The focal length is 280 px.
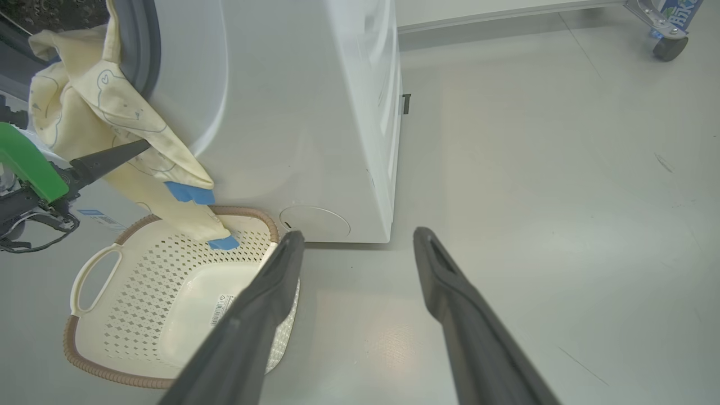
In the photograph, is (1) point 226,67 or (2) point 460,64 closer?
(1) point 226,67

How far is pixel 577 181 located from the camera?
0.471 m

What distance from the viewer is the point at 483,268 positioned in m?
0.417

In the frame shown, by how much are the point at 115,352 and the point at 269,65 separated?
1.563 ft

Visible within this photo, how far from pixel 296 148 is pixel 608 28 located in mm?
924

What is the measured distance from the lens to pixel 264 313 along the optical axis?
7.1 cm

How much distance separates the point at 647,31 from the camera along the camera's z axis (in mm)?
670

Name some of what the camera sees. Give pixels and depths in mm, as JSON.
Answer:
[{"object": "clothes", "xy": [101, 117], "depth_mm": 291}, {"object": "basket", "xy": [134, 293], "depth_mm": 446}, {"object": "grey floor", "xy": [534, 225], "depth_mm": 440}, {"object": "washing machine", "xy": [315, 112], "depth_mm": 250}]

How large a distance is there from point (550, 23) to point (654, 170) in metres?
0.549

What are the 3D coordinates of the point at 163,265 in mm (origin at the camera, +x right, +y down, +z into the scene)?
(-357, 120, 489)

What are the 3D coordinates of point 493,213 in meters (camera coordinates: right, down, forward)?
(0.225, 0.024, 0.466)

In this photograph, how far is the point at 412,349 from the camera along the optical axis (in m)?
0.371

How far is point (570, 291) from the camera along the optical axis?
0.372 m

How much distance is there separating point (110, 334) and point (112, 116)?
1.107 ft

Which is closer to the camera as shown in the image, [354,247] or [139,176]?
[139,176]

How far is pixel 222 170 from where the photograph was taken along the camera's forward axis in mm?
340

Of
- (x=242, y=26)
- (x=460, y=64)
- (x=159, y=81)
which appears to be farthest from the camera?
(x=460, y=64)

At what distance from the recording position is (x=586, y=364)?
0.320m
